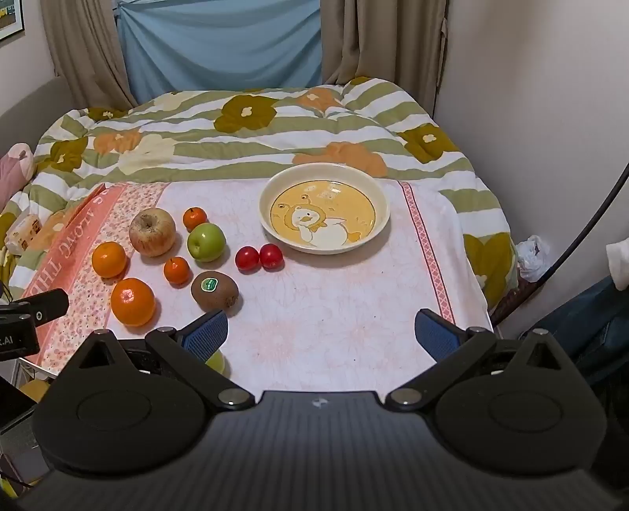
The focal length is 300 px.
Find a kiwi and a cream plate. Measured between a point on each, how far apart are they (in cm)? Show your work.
Kiwi: at (212, 290), depth: about 32.2 cm
Cream plate: at (319, 208), depth: about 46.3 cm
Gap in the image plane: about 16.5 cm
Depth gap = 46.3 - 32.2 = 14.1 cm
Total distance = sqrt(gap in the image plane^2 + depth gap^2) = sqrt(16.5^2 + 14.1^2) = 21.7 cm
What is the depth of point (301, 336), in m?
0.326
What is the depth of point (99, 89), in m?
1.154
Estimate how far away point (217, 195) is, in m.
0.496
